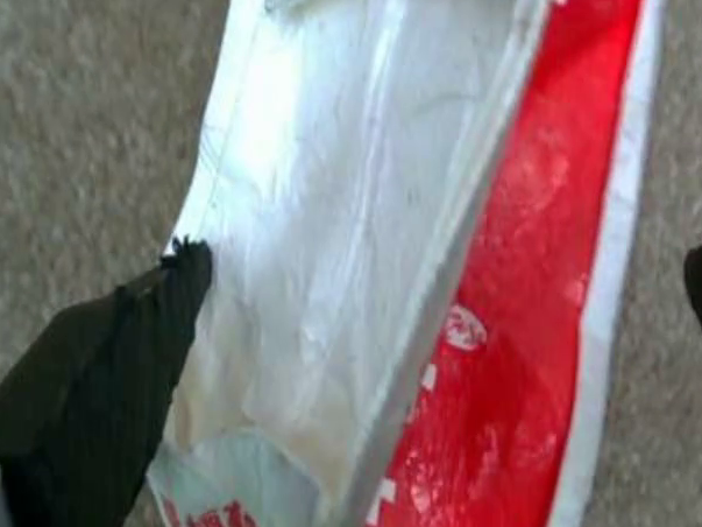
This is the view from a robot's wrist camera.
Of point <2, 185> and point <501, 111>, which one is farther from the camera?
point <2, 185>

Going by depth from the camera, is point <678, 344> the nearer one relative to point <157, 292>? (Y/N)
N

what depth is the packet near <543, 190> at
Measure in cm.
11.9 centimeters

I'd like the distance from the camera to point <458, 362>. Measure in cm.
11.5 centimeters

